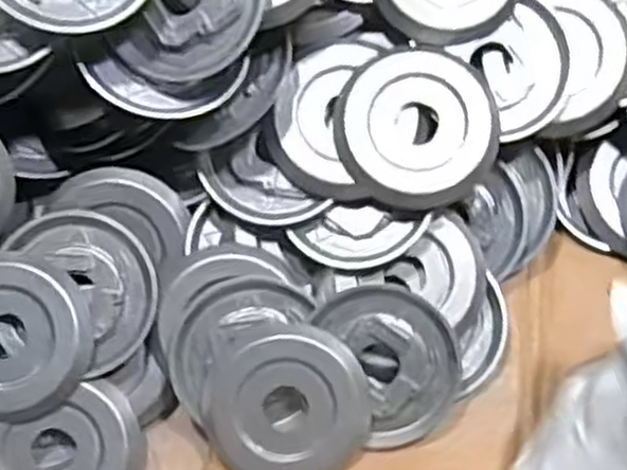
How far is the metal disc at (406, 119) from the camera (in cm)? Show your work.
Opposite edges: (333, 129), (500, 129)
True size ≈ 8.6 cm
Apparent size = 500 - 333 = 167 px
Focal length ≈ 830 px
Depth = focal length * true size / apparent size = 830 * 8.6 / 167 = 42.7 cm
